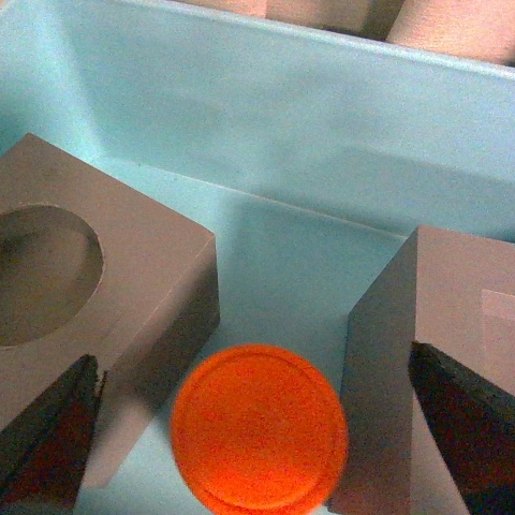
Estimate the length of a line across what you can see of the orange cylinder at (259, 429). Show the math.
Real size: about 4.9 cm
Opposite edges: (170, 429), (347, 429)
Apparent size = 347 - 170 = 177 px
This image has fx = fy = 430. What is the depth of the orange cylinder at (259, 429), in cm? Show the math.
Distance from the camera = focal length * real size / apparent size = 430 * 4.9 / 177 = 11.9 cm
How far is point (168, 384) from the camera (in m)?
0.189
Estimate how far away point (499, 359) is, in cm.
12.8
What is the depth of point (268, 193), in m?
0.250
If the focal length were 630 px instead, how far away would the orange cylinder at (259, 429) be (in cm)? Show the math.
Distance from the camera = focal length * real size / apparent size = 630 * 4.9 / 177 = 17.4 cm
